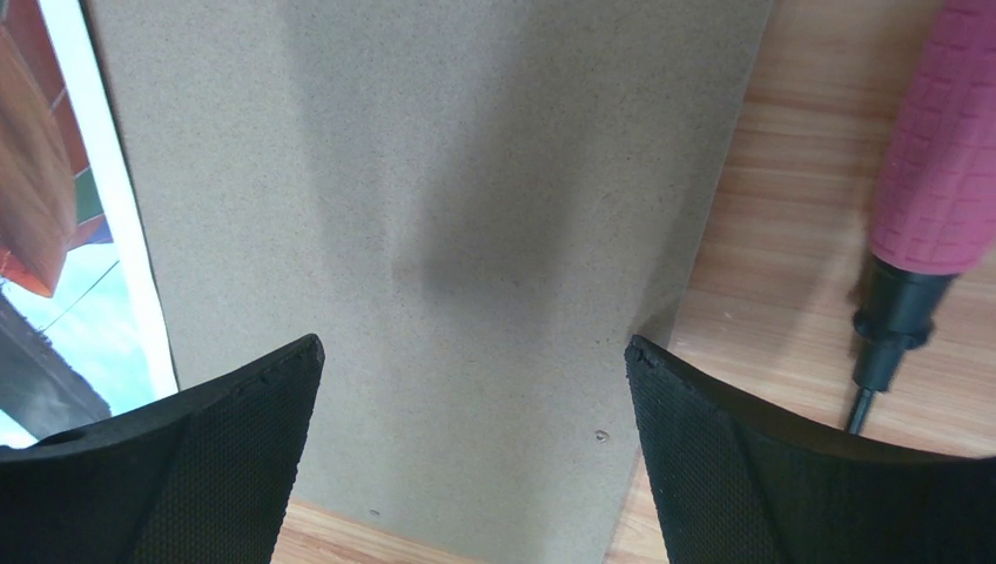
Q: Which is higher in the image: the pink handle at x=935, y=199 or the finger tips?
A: the pink handle at x=935, y=199
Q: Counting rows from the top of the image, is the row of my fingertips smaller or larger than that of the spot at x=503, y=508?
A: smaller
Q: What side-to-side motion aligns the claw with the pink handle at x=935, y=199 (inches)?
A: right: 3.8 in
